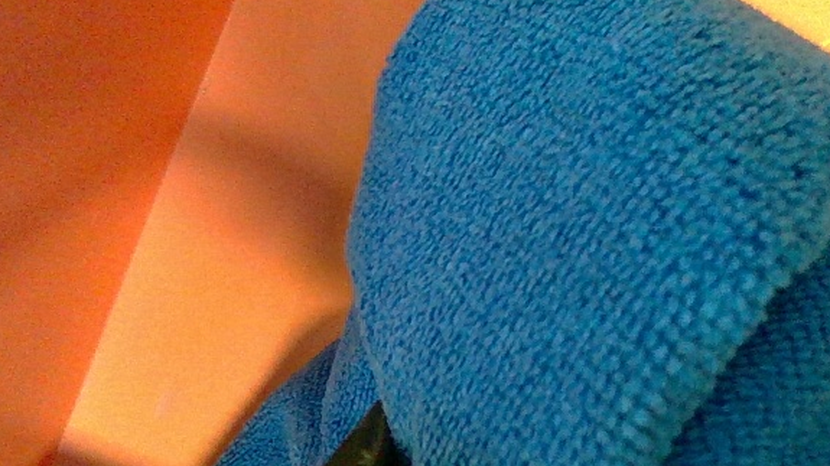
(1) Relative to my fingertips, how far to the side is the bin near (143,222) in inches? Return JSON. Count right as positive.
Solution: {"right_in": -4}
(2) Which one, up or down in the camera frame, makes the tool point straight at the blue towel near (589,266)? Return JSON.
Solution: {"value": "up"}
